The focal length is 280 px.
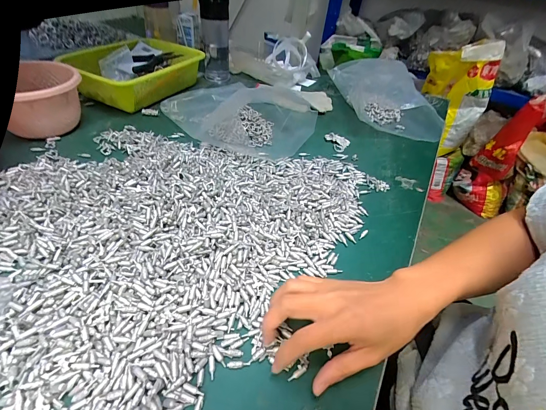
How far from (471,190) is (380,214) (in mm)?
1527

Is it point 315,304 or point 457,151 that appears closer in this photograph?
point 315,304

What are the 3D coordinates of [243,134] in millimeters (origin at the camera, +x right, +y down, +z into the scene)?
(-55, -133, 525)

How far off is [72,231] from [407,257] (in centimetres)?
39.8

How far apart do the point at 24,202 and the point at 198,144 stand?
0.835 feet

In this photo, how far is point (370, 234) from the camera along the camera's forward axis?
374 millimetres

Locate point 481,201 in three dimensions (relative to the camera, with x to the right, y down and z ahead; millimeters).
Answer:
(1176, -21, 1573)

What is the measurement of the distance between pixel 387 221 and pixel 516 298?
204 millimetres

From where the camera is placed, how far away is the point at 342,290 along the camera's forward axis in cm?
24.4

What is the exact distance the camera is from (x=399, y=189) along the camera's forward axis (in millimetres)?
452

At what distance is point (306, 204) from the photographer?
15.26 inches

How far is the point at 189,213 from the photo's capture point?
33.7cm

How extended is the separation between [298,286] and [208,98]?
0.538 metres

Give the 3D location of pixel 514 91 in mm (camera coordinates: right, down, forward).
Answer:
(1313, -619, 1520)

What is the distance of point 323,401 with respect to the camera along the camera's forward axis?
23.0 centimetres

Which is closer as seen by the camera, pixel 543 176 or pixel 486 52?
pixel 486 52

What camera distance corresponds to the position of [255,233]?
0.328m

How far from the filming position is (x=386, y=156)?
20.73 inches

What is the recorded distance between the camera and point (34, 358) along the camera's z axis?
227 mm

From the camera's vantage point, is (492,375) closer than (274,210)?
Yes

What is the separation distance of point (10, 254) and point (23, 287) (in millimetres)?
56

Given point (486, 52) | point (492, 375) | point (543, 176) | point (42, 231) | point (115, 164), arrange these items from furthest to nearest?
point (543, 176) → point (486, 52) → point (115, 164) → point (42, 231) → point (492, 375)

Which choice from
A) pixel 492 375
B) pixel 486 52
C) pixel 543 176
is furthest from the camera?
pixel 543 176
